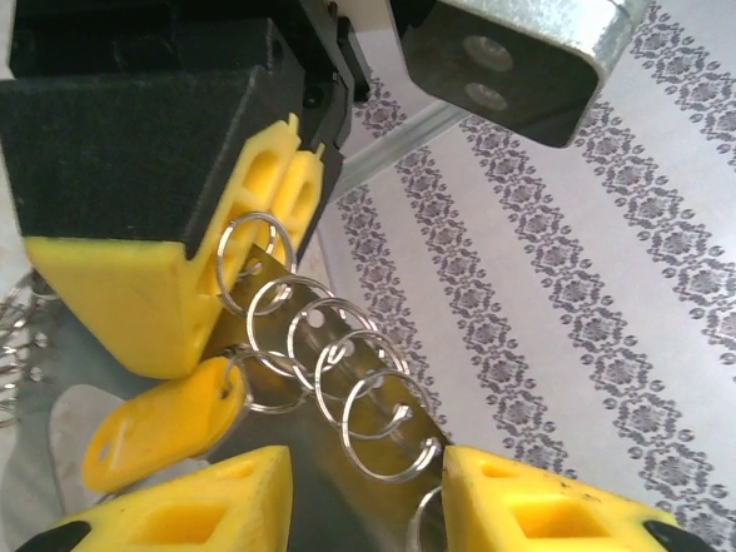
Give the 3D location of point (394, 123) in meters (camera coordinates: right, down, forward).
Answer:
(0.048, -0.272, 0.882)

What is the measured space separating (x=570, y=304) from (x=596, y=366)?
8.9 centimetres

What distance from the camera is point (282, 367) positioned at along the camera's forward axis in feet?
0.341

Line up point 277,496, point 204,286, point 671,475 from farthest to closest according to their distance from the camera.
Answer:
point 671,475
point 204,286
point 277,496

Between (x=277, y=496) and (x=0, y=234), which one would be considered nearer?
(x=277, y=496)

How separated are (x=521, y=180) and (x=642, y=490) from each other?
45.4 centimetres

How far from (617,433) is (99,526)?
63.4cm

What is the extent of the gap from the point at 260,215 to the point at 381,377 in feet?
0.143

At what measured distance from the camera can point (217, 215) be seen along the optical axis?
0.309ft

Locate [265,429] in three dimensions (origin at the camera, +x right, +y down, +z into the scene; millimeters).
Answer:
(-22, 33, 105)

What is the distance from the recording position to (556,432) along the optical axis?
2.014ft

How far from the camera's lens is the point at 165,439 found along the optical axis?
0.336 ft

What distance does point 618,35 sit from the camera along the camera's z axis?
79 mm

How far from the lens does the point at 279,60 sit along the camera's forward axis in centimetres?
9.9

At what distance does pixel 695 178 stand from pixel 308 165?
0.690 meters

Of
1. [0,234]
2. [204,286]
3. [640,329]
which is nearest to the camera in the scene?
[204,286]

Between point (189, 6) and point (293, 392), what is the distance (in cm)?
8.0

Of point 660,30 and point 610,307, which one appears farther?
point 660,30

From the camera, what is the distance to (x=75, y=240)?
9.3 centimetres

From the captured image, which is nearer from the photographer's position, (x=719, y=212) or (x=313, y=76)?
(x=313, y=76)

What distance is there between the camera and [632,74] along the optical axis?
739 millimetres

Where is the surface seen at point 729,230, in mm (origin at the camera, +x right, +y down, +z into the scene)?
(442, -55, 599)

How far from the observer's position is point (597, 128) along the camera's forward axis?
73.6 centimetres
